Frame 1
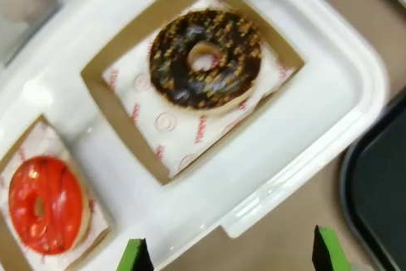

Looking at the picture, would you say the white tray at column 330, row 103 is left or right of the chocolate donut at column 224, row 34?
right
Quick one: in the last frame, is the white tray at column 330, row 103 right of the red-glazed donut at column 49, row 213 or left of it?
right
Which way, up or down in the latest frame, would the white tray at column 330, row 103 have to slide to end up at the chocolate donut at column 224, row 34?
up
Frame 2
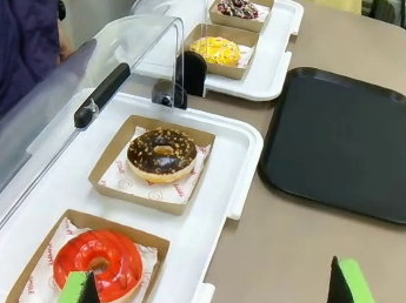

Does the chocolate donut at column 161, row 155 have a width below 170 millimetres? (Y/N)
Y
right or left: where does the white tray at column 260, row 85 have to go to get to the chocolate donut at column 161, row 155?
left
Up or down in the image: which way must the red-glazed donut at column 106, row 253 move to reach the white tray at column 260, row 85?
up
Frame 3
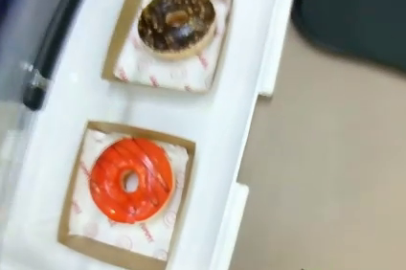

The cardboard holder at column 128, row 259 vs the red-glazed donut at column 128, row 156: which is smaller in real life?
red-glazed donut
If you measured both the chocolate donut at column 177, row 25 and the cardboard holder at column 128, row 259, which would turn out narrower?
chocolate donut
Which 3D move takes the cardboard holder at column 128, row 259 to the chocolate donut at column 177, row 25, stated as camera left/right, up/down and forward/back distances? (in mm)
right 53, up 263 and forward 2
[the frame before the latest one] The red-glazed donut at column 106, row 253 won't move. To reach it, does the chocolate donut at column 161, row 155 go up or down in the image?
down
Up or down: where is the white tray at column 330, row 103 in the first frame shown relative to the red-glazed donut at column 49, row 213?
up
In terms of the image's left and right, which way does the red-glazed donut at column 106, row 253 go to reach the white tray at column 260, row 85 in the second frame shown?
right
